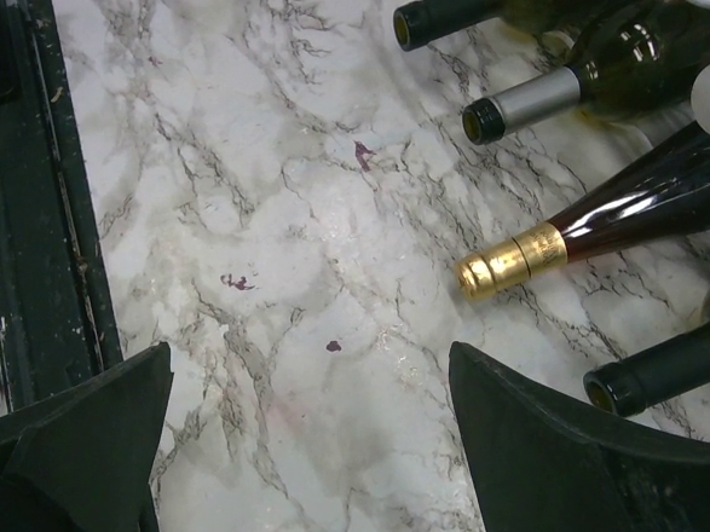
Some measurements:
### How far forward must the end effector still travel before its fingertips draw even with the black-necked bottle at 635,61 in cm? Roughly is fine. Leave out the unit.
21

### Give me the side offset to the black-capped bottle at 423,21, measured from the fingertips. Measure in cm. Roughly is fine.
right 7

### how far is the gold cap off the gripper centerline, left or right in cm? Roughly is fine.
right 13

### If the hand keeps moving straight where it points, how far until the fingertips are level with the gold cap in cm? Roughly is fine. Leave out the unit.
12

### Distance the end effector must still advance to draw even with the black-capped bottle at 423,21 in cm? Roughly is fine. Leave out the unit.
27

